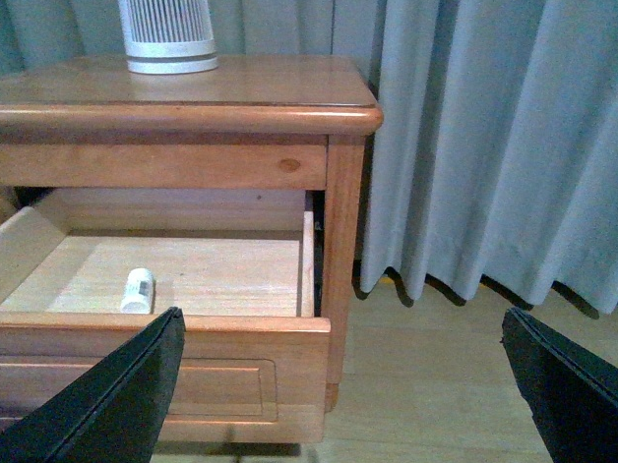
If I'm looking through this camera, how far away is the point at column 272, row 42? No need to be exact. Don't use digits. twenty-eight inches
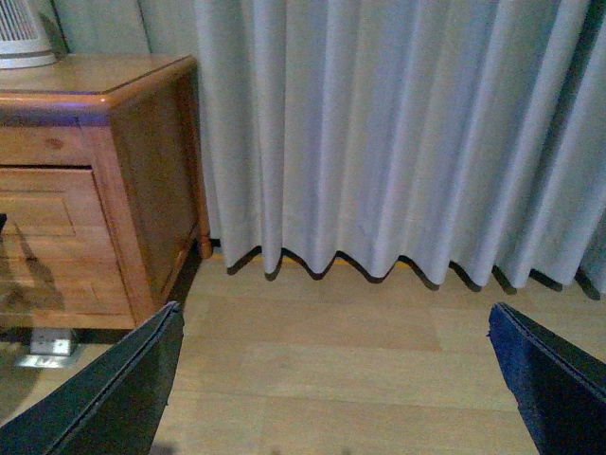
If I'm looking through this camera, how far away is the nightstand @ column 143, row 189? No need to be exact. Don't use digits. twenty-three inches
